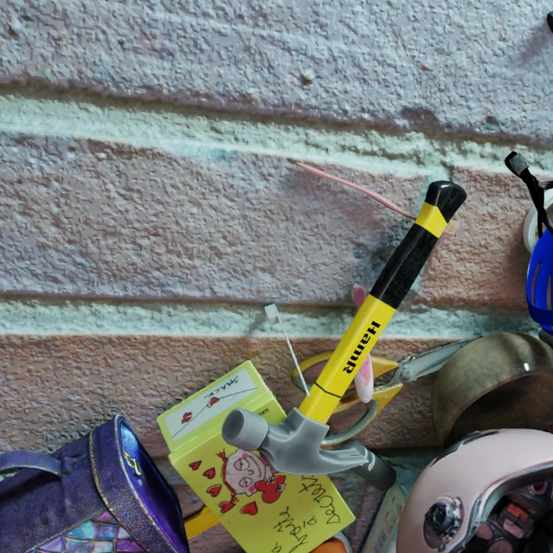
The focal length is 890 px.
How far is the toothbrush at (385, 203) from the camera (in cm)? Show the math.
Edge pixels: (294, 163), (457, 227)
Real size across the line of sight: about 16.6 cm
Size in the image = sqrt((457 - 294)^2 + (227 - 163)^2) = 175 px
Depth = focal length * real size / size in the image = 890 * 16.6 / 175 = 84.4 cm
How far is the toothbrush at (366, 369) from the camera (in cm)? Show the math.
Edge pixels: (362, 286), (364, 403)
Real size across the line of sight: about 12.0 cm
Size in the image = sqrt((364 - 362)^2 + (403 - 286)^2) = 117 px
Depth = focal length * real size / size in the image = 890 * 12.0 / 117 = 91.3 cm
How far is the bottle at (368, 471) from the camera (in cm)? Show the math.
Edge pixels: (338, 444), (393, 485)
Real size across the line of sight: about 7.8 cm
Size in the image = sqrt((393 - 338)^2 + (485 - 444)^2) = 69 px
Depth = focal length * real size / size in the image = 890 * 7.8 / 69 = 100.6 cm
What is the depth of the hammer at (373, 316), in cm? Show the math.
Edge pixels: (464, 190), (237, 448)
Real size across the line of sight: about 33.2 cm
Size in the image = sqrt((464 - 237)^2 + (448 - 190)^2) = 344 px
Depth = focal length * real size / size in the image = 890 * 33.2 / 344 = 85.9 cm
